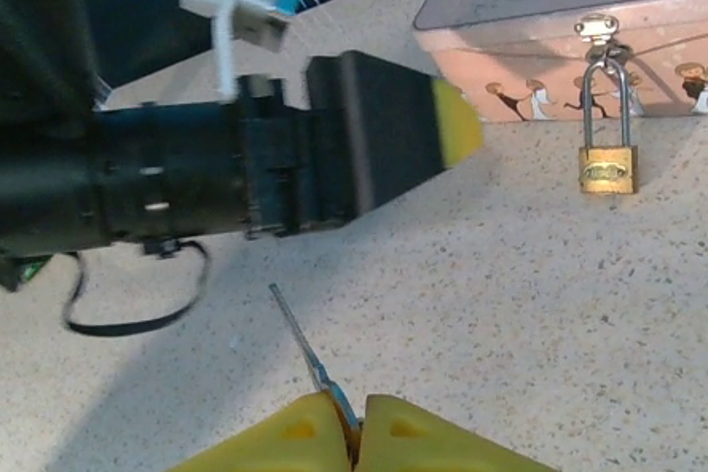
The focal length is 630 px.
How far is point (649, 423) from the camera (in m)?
0.268
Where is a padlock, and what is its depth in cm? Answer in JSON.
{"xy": [608, 169], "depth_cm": 33.8}
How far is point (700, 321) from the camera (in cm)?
28.1
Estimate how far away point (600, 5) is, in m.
0.317
